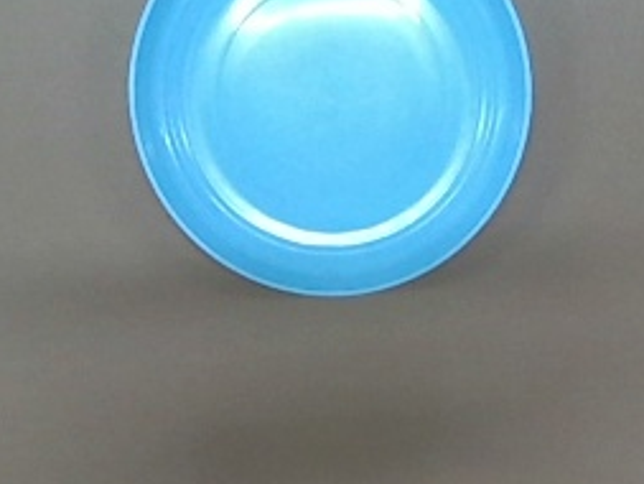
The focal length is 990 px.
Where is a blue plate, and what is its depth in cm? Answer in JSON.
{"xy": [329, 64], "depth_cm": 49.7}
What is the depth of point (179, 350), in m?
0.54
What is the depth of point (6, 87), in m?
0.50
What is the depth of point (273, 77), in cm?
49.8
